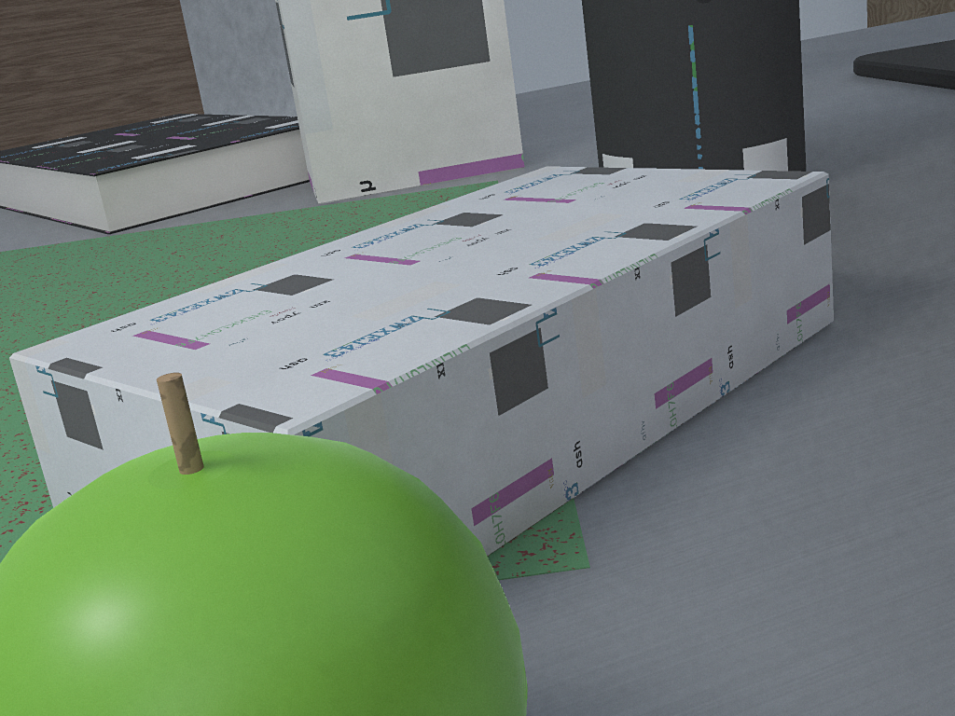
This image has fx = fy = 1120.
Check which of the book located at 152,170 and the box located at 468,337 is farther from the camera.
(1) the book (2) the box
(1) the book
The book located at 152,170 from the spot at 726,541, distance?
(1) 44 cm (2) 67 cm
(1) 44 cm
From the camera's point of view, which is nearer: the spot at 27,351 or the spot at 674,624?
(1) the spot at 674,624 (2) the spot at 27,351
(1) the spot at 674,624
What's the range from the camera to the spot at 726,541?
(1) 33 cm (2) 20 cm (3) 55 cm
(2) 20 cm
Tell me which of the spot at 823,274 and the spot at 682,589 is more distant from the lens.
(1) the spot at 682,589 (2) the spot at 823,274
(2) the spot at 823,274
